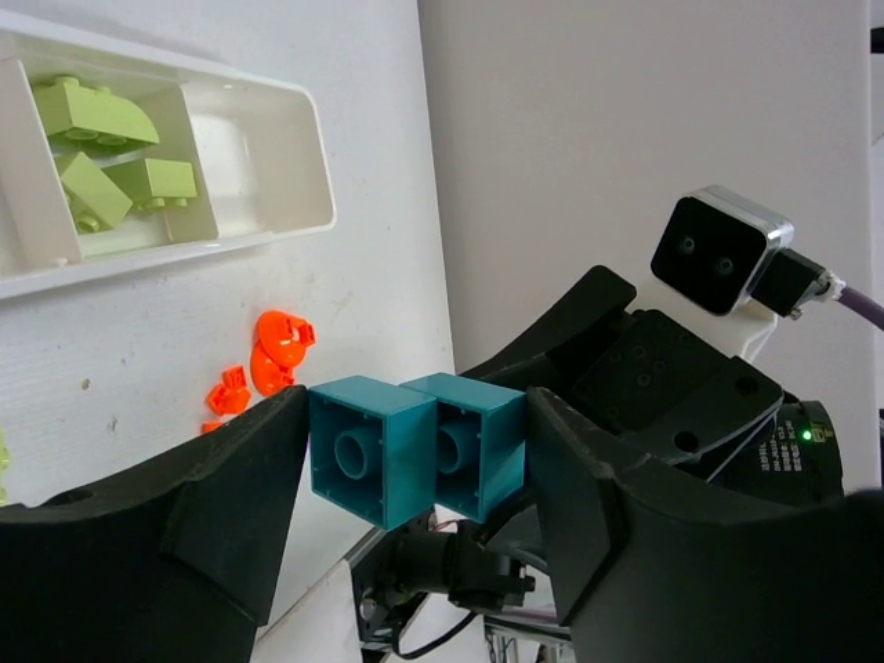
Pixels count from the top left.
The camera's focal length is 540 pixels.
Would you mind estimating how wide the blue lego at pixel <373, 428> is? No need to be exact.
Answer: roughly 33 mm
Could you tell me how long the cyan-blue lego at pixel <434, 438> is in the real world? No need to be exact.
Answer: roughly 57 mm
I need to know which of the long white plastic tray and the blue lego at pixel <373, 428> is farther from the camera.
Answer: the long white plastic tray
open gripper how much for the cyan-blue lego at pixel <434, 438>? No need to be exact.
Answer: roughly 35 mm
